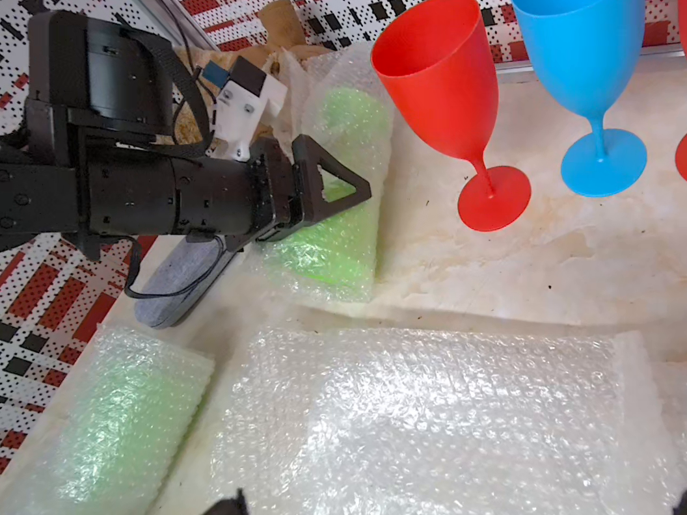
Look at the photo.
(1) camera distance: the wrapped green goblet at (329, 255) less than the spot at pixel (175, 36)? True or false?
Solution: true
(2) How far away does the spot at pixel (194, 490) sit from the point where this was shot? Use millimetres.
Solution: 448 mm
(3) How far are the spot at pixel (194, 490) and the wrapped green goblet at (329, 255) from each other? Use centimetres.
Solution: 24.5 cm
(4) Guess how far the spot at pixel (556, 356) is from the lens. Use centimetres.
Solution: 29.7 cm
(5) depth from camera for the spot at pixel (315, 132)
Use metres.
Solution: 0.454 m
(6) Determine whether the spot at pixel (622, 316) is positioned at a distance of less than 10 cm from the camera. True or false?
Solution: false
